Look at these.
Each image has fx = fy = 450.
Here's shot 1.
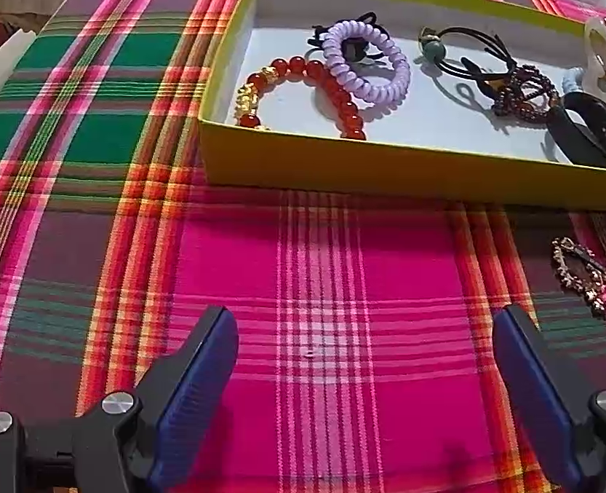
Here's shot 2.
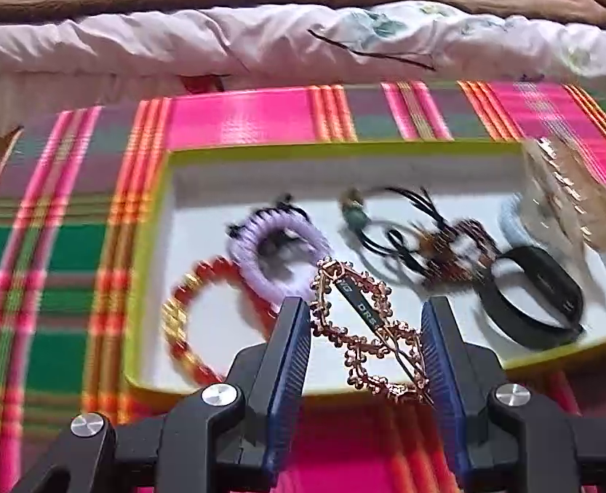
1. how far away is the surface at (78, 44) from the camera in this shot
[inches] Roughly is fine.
21 in
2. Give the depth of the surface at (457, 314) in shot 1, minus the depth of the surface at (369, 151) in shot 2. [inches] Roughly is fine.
-4 in
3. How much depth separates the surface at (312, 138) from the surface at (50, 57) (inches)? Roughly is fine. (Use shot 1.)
3 in
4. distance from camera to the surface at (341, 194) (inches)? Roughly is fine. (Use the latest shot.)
11 in
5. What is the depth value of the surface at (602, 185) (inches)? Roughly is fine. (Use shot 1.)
7 in
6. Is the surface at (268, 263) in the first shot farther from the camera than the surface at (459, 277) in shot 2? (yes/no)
No
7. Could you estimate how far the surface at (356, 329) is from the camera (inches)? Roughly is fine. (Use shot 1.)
6 in
